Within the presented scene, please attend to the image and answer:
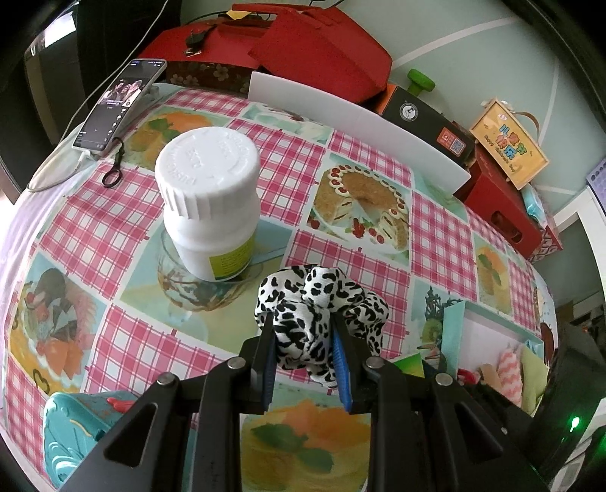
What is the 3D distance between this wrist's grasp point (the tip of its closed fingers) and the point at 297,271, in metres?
0.028

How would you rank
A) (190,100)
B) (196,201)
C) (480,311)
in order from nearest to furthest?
(196,201)
(480,311)
(190,100)

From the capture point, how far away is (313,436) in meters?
0.137

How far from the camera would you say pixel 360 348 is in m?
0.090

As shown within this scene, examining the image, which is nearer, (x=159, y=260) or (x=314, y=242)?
(x=159, y=260)

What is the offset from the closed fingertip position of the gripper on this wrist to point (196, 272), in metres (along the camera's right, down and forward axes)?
(-0.072, -0.027, 0.017)

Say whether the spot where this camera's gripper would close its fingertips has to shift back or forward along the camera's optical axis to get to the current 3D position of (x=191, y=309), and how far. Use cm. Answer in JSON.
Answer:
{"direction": "forward", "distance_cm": 2.6}

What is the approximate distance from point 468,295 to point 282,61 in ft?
1.388

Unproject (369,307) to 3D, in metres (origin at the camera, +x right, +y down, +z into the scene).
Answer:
(0.039, 0.027, 0.128)

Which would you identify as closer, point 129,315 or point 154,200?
point 129,315

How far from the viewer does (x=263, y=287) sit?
128 mm

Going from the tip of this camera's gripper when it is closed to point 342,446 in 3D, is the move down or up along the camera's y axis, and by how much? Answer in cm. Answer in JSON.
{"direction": "down", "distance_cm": 11.0}

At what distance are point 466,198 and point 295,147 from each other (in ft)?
1.181

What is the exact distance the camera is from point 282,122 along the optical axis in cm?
26.2

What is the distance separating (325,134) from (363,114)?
86 millimetres

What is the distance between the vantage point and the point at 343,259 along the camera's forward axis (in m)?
0.207

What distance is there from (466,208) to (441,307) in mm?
206

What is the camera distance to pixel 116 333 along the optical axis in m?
0.129

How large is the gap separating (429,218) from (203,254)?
267mm

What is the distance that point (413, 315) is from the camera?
20.3 cm

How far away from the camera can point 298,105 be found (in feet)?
1.004

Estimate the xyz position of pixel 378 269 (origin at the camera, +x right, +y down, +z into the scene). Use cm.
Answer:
(7.2, 0.8, 21.2)

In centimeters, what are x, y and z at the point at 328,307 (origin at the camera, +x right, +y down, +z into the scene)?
(1.4, 2.5, 12.1)

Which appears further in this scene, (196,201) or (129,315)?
(129,315)

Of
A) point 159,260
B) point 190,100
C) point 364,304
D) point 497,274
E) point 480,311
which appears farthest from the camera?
point 497,274

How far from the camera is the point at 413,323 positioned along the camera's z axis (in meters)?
0.199

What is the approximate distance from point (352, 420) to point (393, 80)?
27.17 inches
